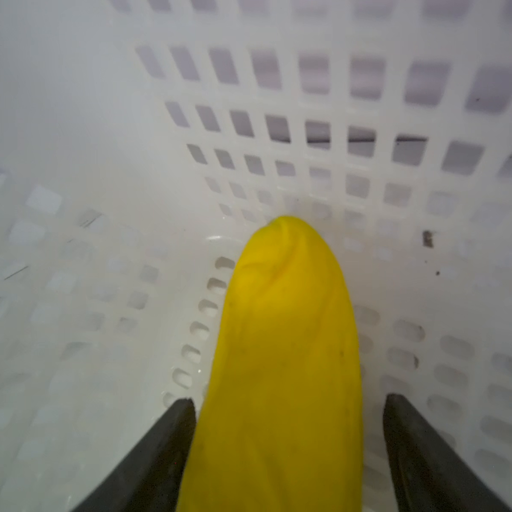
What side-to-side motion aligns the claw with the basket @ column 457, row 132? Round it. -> right by 4 cm
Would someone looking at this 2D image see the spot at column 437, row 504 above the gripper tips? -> no
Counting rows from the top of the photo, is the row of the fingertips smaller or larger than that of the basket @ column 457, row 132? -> larger
